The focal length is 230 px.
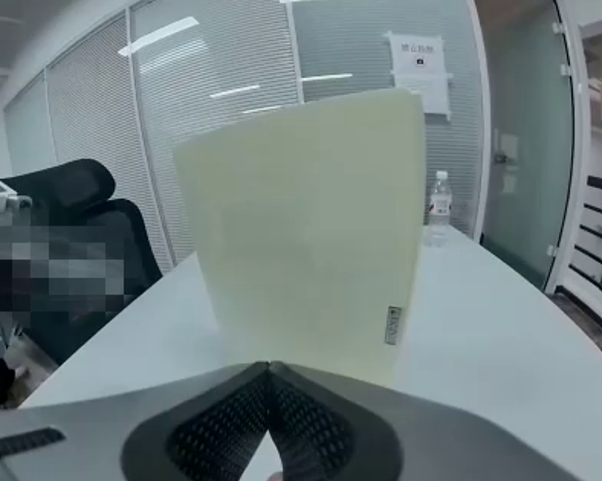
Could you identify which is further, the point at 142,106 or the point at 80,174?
the point at 142,106

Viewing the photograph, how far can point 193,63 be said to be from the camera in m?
1.127

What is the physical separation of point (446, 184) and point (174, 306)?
791 millimetres

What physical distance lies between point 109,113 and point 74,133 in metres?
0.471

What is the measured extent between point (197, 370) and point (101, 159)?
6.282ft

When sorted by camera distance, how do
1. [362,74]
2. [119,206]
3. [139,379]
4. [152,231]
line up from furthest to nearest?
[152,231] → [362,74] → [119,206] → [139,379]

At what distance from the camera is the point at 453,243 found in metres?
0.693

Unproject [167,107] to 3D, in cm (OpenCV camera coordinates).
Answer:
(-82.6, -86.5, 122.5)

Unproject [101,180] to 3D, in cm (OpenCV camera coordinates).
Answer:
(-56.8, -18.3, 51.9)

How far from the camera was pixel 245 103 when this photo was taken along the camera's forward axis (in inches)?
47.42

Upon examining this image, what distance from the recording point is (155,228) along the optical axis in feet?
4.978

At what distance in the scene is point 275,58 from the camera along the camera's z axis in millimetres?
1112

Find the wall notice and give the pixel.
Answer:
(420, 55)

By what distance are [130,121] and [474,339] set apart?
1994 millimetres

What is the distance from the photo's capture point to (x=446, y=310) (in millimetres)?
405

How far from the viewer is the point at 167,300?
49.0cm

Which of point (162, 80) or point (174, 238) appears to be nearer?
point (162, 80)

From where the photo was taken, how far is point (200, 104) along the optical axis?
1215 mm
